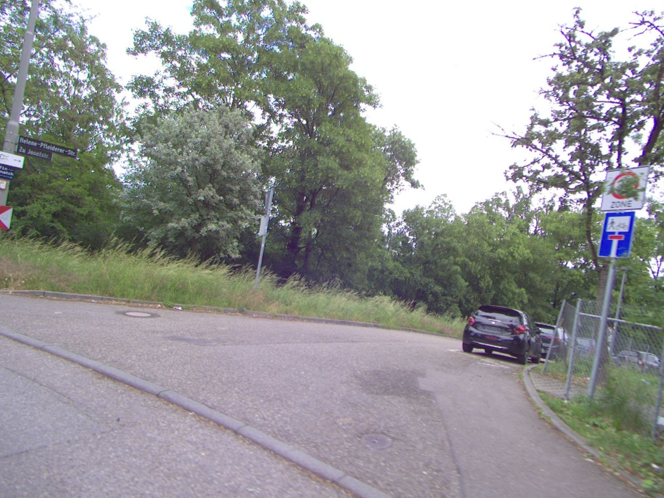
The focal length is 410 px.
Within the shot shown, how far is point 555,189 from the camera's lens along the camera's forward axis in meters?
9.23

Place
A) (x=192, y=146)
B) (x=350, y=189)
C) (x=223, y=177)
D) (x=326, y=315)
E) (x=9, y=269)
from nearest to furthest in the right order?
(x=9, y=269)
(x=326, y=315)
(x=192, y=146)
(x=223, y=177)
(x=350, y=189)

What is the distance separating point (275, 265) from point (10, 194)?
12.8m

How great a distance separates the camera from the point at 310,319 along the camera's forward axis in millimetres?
12122

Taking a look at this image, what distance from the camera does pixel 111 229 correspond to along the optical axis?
19.5 metres

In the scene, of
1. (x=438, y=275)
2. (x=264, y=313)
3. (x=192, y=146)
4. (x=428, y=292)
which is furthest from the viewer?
(x=438, y=275)

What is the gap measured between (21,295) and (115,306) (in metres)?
1.63

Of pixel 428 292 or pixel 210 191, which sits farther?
pixel 428 292

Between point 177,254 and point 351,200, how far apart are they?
937cm

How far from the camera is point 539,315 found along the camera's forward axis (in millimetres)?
40523

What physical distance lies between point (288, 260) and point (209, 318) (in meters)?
17.3

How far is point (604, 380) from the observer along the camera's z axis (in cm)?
831

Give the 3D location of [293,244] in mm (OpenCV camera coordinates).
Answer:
(-2545, -301, 27495)

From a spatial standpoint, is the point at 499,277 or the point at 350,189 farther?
the point at 499,277

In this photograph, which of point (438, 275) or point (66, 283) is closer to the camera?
point (66, 283)

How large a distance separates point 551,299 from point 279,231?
132 ft

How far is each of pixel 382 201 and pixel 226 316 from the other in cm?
1640

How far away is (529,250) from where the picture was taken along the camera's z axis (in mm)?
40280

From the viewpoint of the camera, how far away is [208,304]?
33.7 feet

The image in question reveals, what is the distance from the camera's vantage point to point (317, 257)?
26.4m

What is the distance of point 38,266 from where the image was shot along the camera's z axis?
9.25m

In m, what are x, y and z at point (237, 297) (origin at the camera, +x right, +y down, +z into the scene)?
(-2.52, 1.25, 11.02)

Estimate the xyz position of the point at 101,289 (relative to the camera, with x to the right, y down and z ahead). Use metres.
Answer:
(-5.06, 0.85, 9.13)
